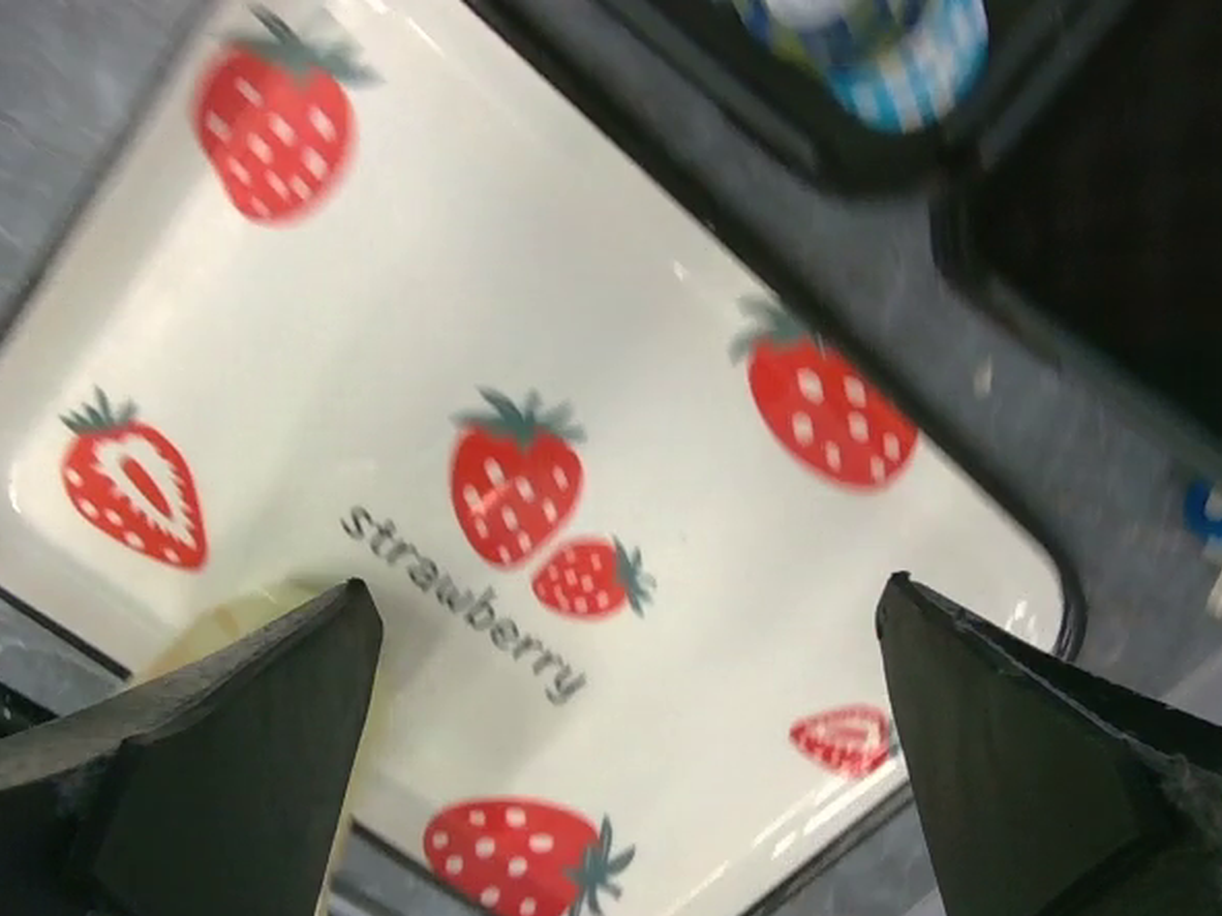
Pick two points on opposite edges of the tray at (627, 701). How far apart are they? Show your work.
True span ≈ 35.4 cm
Opposite edges: (107, 180), (822, 848)
Apparent span = √((822 - 107)² + (848 - 180)²) = 978 px
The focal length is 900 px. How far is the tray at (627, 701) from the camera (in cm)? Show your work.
Depth = focal length × true span / apparent span = 900 × 35.4 / 978 = 32.6 cm
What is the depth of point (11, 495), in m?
0.31
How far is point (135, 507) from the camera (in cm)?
31.8
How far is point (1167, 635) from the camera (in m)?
0.34
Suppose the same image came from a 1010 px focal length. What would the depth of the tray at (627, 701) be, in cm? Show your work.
Depth = focal length × true span / apparent span = 1010 × 35.4 / 978 = 36.6 cm
